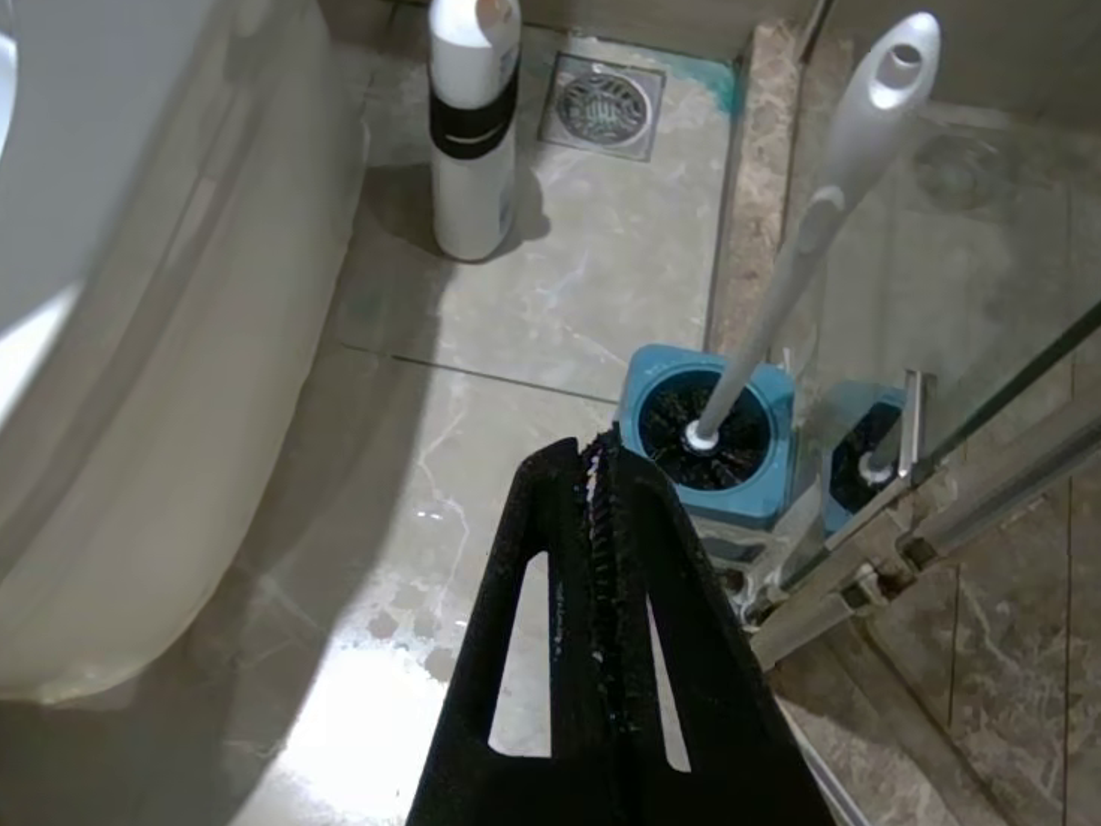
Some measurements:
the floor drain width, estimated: 0.100 m
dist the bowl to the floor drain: 0.682 m
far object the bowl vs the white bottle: the white bottle
